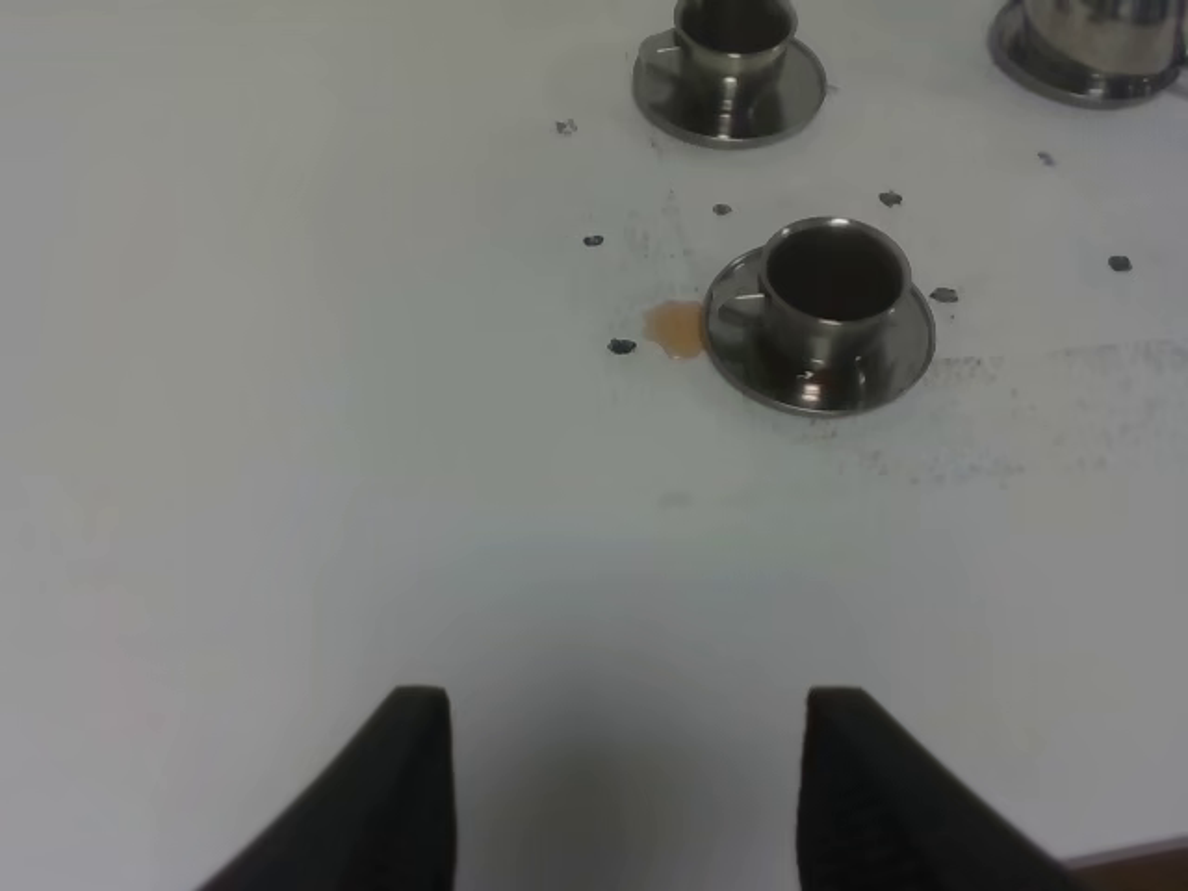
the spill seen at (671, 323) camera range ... 463 mm
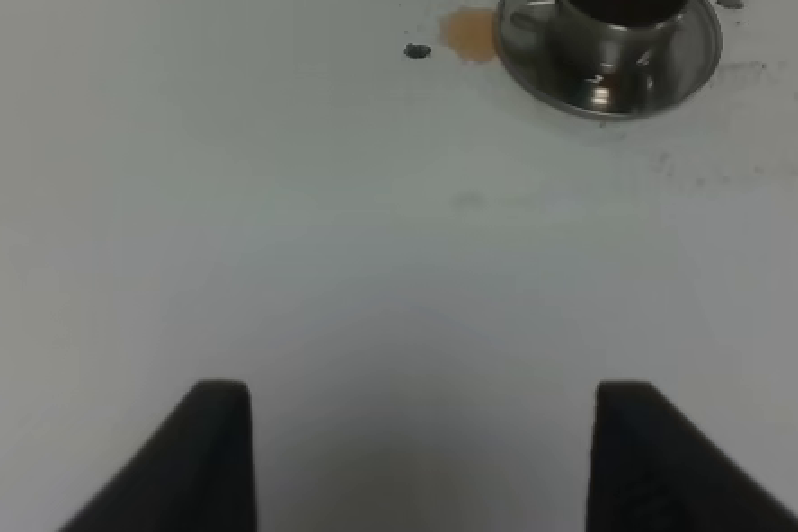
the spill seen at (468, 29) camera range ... 462 mm
